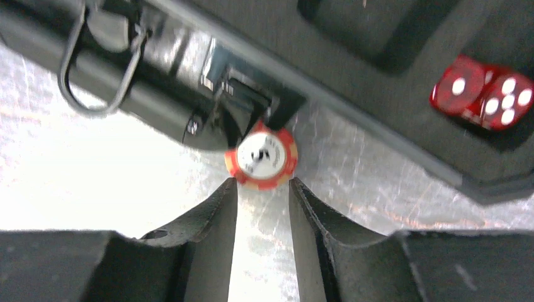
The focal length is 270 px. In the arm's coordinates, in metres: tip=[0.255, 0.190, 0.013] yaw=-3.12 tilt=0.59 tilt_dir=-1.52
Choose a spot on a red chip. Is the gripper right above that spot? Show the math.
Red chip: at (262, 160)
Where the gripper would land: (262, 180)
Offset right in the image ≈ 0.000 m
Offset up in the image ≈ 0.012 m
Image right, in the arm's axes = (cos(yaw), sin(yaw)) = (cos(-3.12), sin(-3.12)) = (-1.000, -0.022)
Image up, in the arm's axes = (-sin(yaw), cos(yaw)) = (0.022, -1.000)
Move = offset right * image right + offset up * image up = 0.000 * (-1.000, -0.022) + 0.012 * (0.022, -1.000) = (0.000, -0.012) m
Target = tip + move = (0.255, 0.190) + (0.000, -0.012) = (0.255, 0.178) m
Length of the move = sqrt(0.000^2 + (-0.012)^2) = 0.012 m
Lined up (within 0.02 m)? 0.012 < 0.02, so yes
